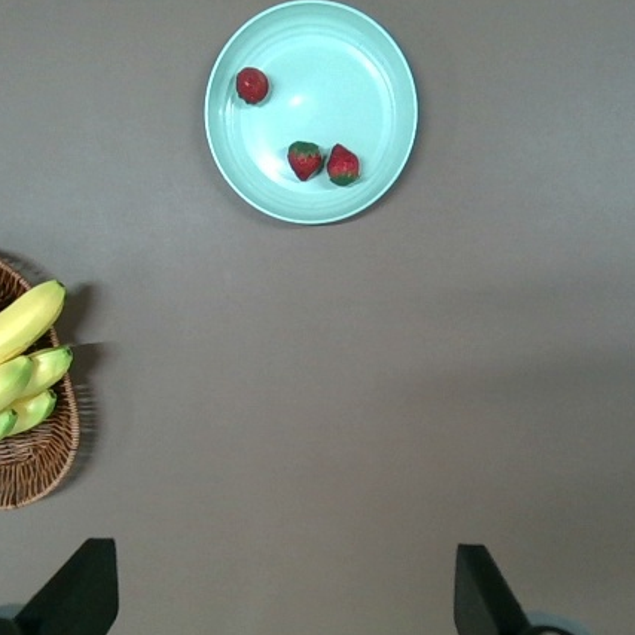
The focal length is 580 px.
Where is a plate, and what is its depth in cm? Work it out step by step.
Position in the image: (339, 76)
Opposite edges: (205, 112), (417, 112)
Size in pixels = 417 - 205 = 212 px
Real size ≈ 19.9 cm
Depth = focal length × real size / size in pixels = 580 × 19.9 / 212 = 54.4 cm
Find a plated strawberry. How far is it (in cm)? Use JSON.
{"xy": [250, 81], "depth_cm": 52.7}
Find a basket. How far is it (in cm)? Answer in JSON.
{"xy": [23, 467], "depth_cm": 62.8}
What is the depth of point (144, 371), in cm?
61.2
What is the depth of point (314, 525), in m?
0.645
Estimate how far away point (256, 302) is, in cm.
59.6
